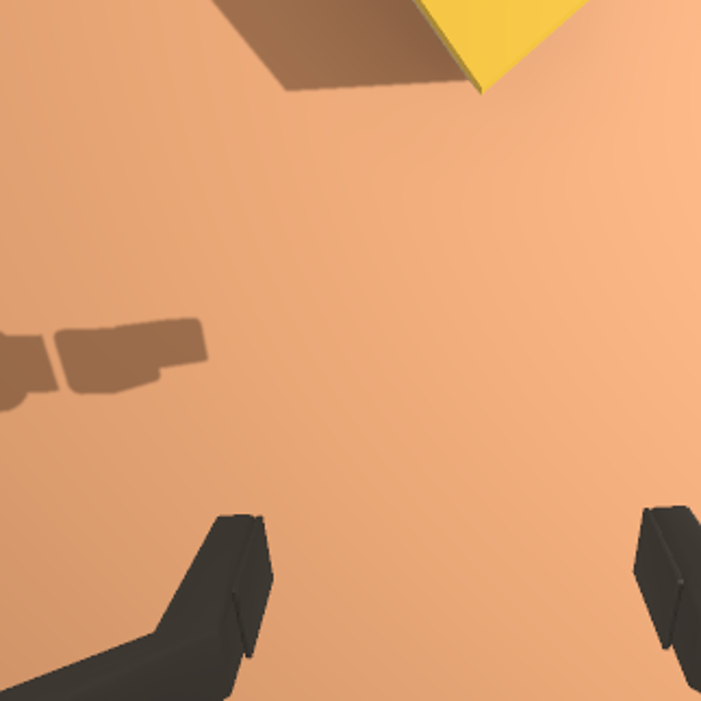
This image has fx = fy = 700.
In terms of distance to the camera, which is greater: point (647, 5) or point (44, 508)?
point (44, 508)
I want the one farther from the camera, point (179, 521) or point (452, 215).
point (179, 521)
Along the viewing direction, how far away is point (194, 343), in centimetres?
24.3 cm
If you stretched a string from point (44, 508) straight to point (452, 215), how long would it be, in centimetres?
18.8 cm
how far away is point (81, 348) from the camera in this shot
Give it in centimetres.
24.8 cm
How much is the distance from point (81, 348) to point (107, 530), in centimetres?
7.6 cm
